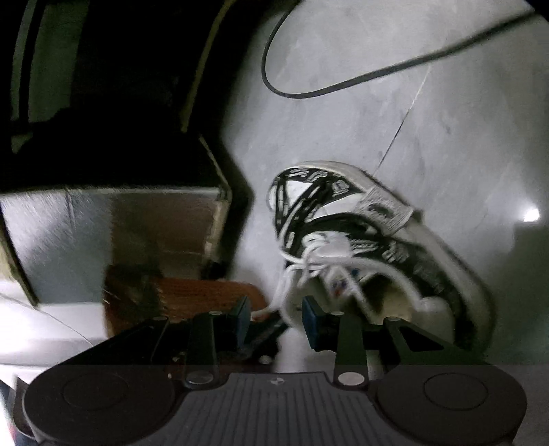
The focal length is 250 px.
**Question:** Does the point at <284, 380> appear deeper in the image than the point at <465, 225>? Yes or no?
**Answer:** No.

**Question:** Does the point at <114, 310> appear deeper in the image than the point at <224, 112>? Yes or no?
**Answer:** No.

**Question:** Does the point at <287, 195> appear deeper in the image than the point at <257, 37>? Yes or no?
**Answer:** No.

